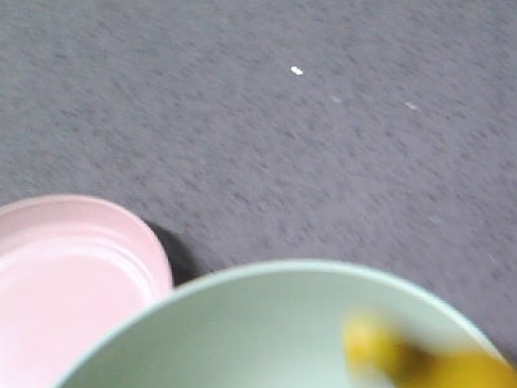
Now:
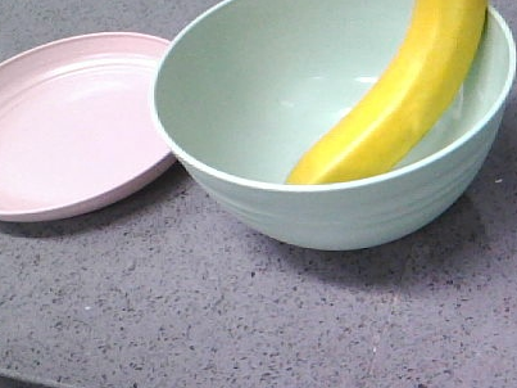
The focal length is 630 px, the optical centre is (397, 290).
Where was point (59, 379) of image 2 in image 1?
out of view
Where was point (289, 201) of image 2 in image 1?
out of view
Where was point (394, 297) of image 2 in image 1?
out of view
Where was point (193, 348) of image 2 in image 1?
out of view
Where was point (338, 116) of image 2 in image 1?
out of view
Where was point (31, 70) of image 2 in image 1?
out of view
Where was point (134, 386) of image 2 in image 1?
out of view
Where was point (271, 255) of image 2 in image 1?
out of view
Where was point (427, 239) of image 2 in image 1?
out of view
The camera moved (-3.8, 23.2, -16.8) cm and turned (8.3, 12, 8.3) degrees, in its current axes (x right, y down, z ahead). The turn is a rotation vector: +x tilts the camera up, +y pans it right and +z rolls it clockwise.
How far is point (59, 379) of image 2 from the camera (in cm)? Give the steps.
Match in image 1: out of view, so can't triangulate
Estimated depth ~ 34.6 cm
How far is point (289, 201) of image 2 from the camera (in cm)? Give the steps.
Match in image 1: out of view, so can't triangulate
Estimated depth ~ 28.9 cm
